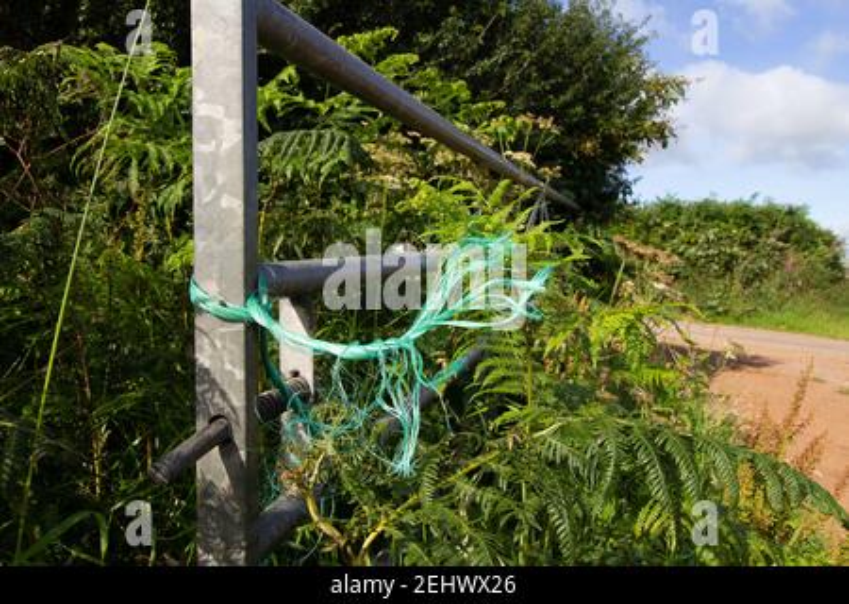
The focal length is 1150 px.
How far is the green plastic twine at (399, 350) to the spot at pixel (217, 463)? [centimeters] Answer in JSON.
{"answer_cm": 22.2}
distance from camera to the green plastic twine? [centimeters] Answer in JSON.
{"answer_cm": 107.3}
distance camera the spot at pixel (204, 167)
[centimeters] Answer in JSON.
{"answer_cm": 92.5}
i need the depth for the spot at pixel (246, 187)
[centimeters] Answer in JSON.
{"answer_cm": 92.1}
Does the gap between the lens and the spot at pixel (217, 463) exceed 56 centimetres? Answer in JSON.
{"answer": true}
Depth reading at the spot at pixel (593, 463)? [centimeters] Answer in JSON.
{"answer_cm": 103.7}
